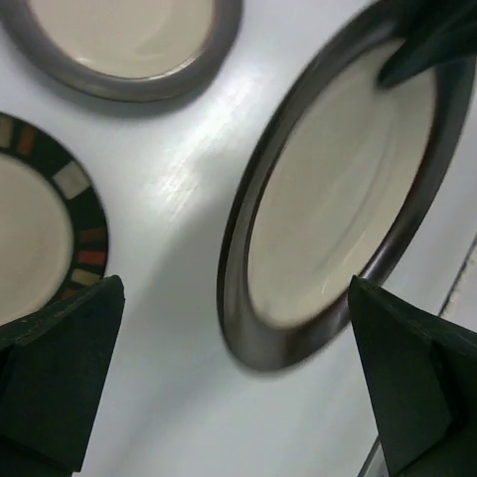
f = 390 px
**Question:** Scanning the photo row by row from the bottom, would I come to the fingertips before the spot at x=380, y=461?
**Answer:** No.

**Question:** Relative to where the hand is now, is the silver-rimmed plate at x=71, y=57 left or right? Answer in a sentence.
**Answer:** Horizontally, the silver-rimmed plate at x=71, y=57 is offset from the gripper to the left.

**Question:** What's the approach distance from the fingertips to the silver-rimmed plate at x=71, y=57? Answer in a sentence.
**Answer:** In the gripper's forward direction, the gap from the tips to the silver-rimmed plate at x=71, y=57 measures 11 in.

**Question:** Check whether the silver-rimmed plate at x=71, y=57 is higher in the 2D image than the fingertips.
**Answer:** Yes.

